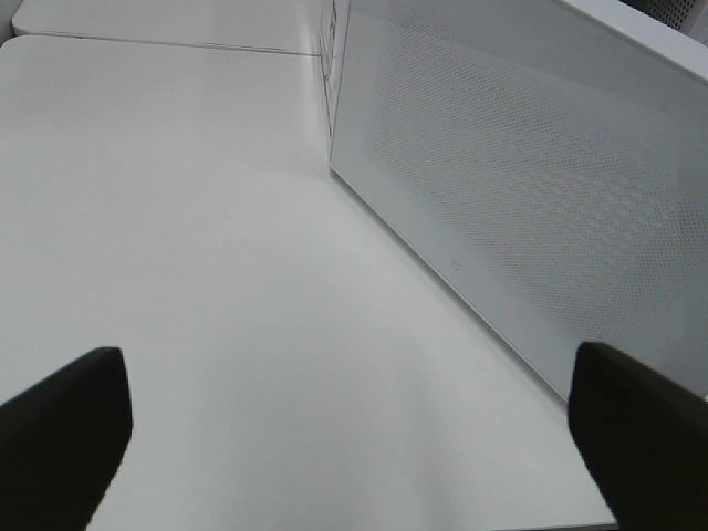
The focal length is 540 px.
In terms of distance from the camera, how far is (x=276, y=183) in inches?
20.68

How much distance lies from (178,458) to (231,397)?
50 mm

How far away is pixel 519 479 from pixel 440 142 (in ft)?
0.774

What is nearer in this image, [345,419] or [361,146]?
[345,419]

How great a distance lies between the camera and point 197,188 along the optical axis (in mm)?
508

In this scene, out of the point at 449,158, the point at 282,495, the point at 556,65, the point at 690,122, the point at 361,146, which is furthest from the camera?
the point at 361,146

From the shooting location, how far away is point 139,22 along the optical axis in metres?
0.692

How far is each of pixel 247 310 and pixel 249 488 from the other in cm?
13.2

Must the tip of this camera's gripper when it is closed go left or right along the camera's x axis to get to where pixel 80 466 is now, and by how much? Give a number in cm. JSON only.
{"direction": "left", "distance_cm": 4.9}

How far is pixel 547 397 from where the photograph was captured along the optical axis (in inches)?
15.94

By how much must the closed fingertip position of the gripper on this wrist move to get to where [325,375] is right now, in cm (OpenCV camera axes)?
(-1.9, 6.5, 27.5)

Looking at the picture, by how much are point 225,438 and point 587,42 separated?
316 mm

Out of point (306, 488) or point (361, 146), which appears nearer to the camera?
point (306, 488)

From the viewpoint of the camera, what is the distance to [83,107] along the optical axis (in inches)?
22.36

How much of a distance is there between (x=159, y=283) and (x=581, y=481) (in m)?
0.336

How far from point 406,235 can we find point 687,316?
230mm

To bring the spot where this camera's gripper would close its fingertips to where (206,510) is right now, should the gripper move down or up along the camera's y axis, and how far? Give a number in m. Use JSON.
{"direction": "down", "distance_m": 0.128}

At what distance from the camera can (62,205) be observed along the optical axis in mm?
475

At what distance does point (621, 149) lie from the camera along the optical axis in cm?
28.9

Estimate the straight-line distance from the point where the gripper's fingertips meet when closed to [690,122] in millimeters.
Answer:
226

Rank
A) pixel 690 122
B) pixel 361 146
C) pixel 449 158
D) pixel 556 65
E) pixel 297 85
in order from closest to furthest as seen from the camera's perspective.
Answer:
pixel 690 122 < pixel 556 65 < pixel 449 158 < pixel 361 146 < pixel 297 85

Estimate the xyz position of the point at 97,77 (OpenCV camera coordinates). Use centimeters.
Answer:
(-27.9, -17.9, 60.4)

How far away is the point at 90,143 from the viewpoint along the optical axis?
533 millimetres

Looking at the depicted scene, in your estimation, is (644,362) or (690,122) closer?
(690,122)

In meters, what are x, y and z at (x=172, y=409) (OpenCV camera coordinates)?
(-0.119, 0.112, 0.365)

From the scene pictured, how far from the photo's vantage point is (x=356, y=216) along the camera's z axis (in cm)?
50.8

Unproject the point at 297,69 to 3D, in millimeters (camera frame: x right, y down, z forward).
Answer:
(-66, -209, 663)
